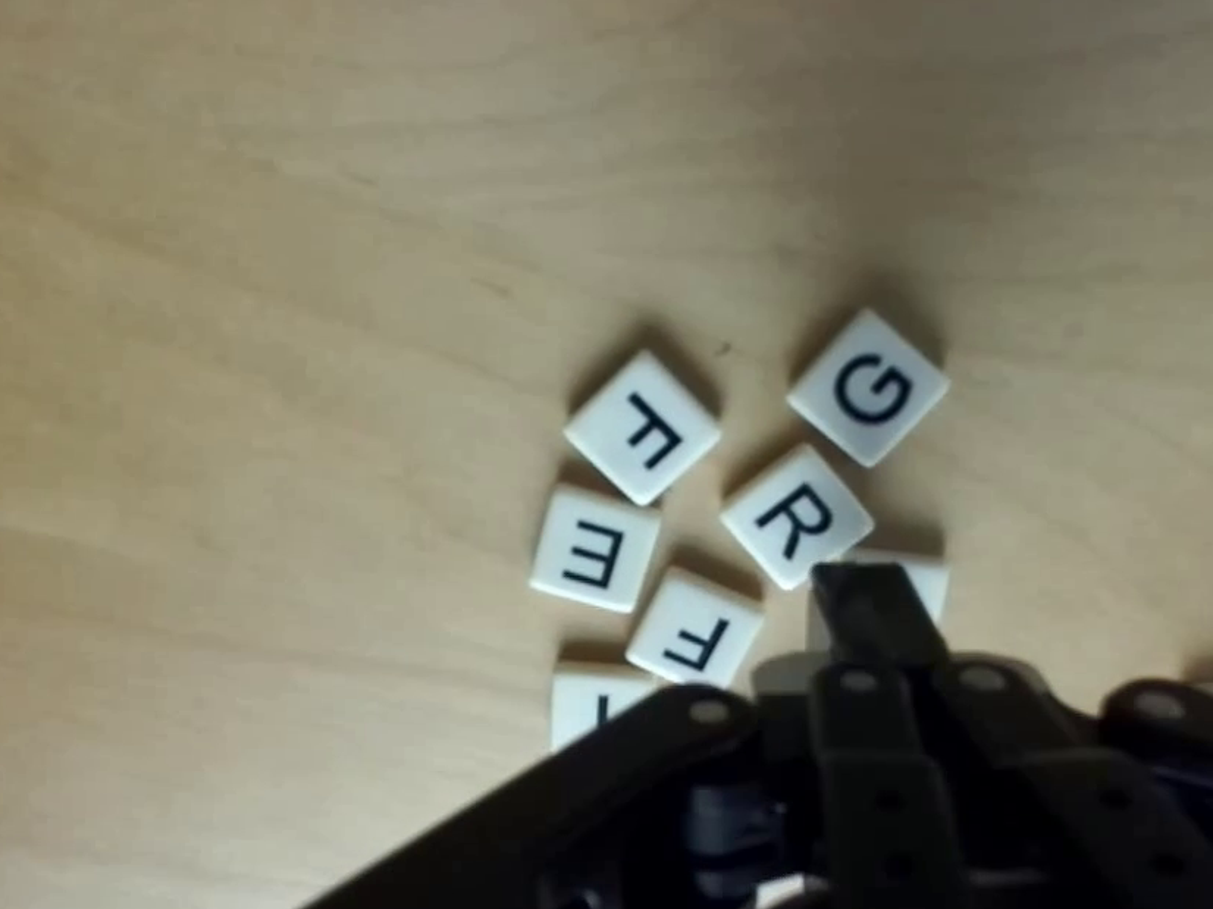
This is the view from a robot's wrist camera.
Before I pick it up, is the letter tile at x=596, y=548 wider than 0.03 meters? no
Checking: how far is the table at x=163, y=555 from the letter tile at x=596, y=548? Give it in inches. about 3.0 inches
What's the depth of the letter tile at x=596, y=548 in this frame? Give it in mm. about 177 millimeters
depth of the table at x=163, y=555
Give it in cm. about 18.5 centimeters
